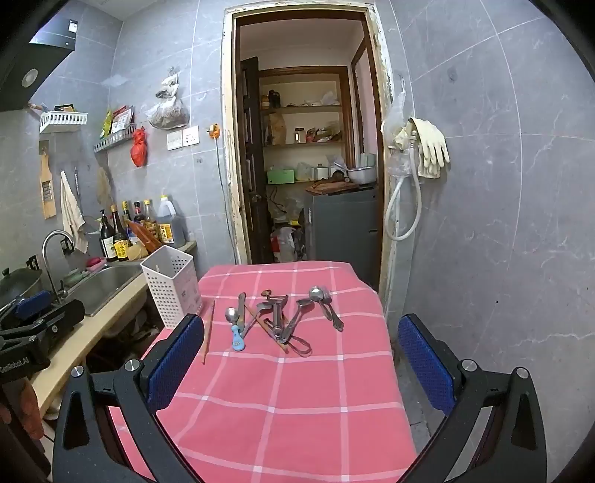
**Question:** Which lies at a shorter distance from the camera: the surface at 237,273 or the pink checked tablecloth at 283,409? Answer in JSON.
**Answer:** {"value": "pink checked tablecloth at 283,409"}

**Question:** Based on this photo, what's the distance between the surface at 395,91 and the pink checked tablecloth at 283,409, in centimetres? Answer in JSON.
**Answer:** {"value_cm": 115.9}

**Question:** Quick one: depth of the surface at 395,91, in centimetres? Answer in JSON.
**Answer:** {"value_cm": 77.9}

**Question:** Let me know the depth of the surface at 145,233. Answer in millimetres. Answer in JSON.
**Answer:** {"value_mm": 833}

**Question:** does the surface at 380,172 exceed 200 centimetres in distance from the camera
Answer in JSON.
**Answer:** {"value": false}

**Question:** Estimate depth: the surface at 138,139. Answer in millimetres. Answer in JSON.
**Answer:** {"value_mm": 804}

